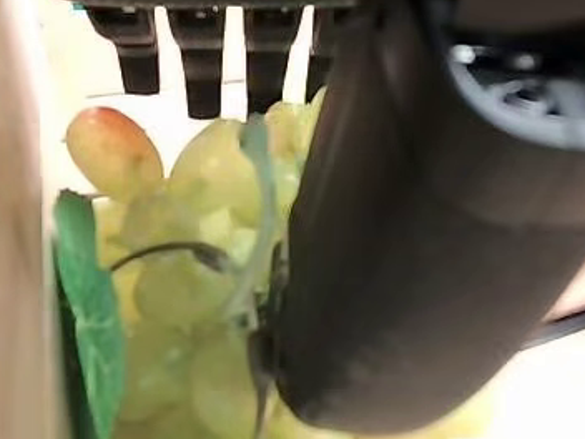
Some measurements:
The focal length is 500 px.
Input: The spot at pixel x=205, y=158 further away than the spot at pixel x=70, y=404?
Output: Yes
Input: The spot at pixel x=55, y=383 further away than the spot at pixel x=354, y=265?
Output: Yes
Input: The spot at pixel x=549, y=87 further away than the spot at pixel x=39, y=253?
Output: No
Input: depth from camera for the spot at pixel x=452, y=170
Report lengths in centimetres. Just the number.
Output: 5.6
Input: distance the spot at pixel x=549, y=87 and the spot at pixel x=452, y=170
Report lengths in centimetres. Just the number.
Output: 1.4
